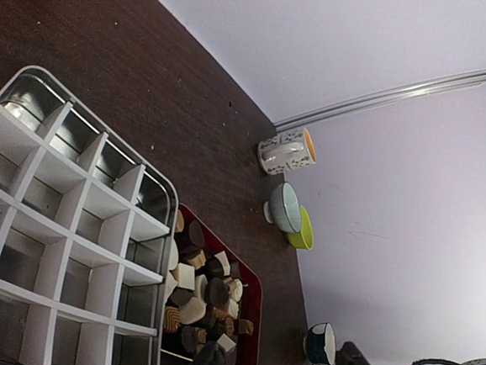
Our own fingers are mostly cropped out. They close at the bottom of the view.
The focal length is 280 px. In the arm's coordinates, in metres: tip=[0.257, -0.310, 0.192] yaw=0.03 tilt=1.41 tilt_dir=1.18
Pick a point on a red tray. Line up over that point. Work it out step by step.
Red tray: at (241, 363)
Going straight down, the gripper lands at: (50, 341)
Offset right in the image: about 0.285 m
Offset up in the image: about 0.048 m (measured in the arm's xy plane; from this camera angle, the point appears below the landing spot)
Image right, in the arm's axes = (cos(yaw), sin(yaw)) = (cos(0.03), sin(0.03)) = (1.000, 0.030)
Image up, in the arm's axes = (-sin(yaw), cos(yaw)) = (-0.030, 1.000)
Move = offset right * image right + offset up * image up = 0.285 * (1.000, 0.030) + 0.048 * (-0.030, 1.000) = (0.284, 0.057) m
New position = tip + move = (0.257, -0.310) + (0.284, 0.057) = (0.541, -0.253) m
Length of the move = sqrt(0.284^2 + 0.057^2) = 0.290 m
Lined up already (within 0.02 m)? 0.290 >= 0.02, so no
